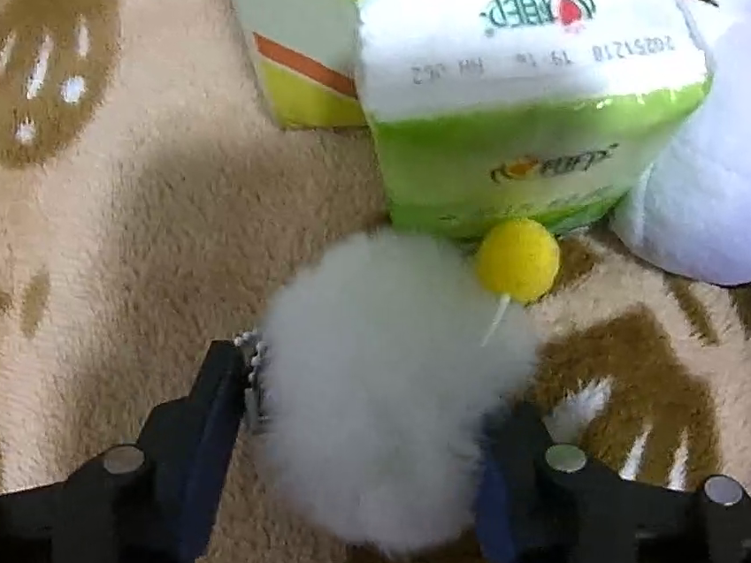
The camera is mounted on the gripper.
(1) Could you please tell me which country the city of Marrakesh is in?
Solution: Morocco.
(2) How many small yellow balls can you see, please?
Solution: Just one.
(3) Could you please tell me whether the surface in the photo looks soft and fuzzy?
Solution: Yes, it does.
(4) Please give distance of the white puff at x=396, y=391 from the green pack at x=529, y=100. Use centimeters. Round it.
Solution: Estimated: 5 centimetres.
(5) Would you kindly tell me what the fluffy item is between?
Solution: The fluffy item is between the dark jaws of the gripper.
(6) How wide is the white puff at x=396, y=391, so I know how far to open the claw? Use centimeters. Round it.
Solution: Looks like 5 centimetres.
